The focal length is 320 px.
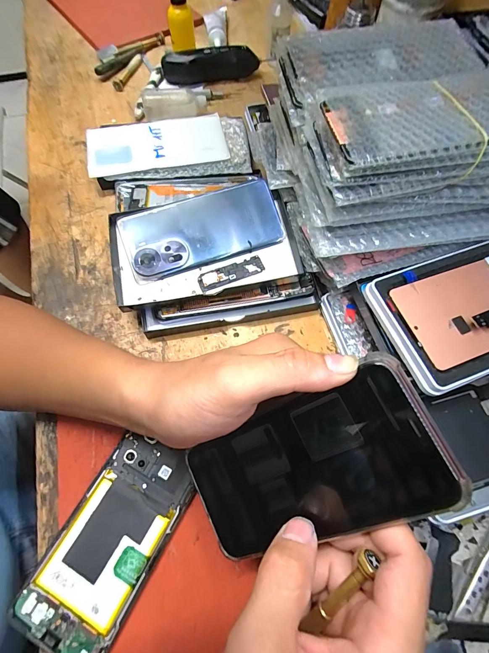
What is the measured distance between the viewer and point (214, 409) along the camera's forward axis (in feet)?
0.52

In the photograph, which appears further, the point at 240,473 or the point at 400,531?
the point at 240,473

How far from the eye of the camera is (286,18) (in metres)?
0.45

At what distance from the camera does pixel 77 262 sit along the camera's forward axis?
0.35m

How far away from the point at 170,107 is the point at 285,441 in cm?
44.8

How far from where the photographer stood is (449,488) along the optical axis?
0.14 meters

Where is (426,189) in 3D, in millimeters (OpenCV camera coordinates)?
(145, -108, 254)

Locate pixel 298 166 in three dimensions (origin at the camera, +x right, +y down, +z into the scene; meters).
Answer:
(0.050, -0.149, 0.298)

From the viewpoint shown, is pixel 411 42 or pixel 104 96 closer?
pixel 411 42

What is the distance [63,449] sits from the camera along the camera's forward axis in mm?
267

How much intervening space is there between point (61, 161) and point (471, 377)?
0.50 metres

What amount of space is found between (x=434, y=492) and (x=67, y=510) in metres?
0.25

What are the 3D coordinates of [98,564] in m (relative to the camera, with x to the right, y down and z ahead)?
(-0.104, 0.169, 0.227)

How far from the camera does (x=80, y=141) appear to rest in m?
0.42

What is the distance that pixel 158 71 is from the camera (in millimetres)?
461

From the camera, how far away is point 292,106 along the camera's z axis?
28.3 cm

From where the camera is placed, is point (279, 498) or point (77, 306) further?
point (77, 306)

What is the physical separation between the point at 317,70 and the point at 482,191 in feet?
0.56

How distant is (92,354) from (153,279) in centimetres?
12.3

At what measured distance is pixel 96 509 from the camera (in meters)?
0.24

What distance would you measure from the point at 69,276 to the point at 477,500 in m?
0.41

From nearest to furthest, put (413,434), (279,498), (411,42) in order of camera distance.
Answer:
1. (413,434)
2. (279,498)
3. (411,42)

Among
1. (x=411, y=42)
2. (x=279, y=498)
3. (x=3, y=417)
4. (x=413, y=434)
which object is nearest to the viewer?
(x=413, y=434)
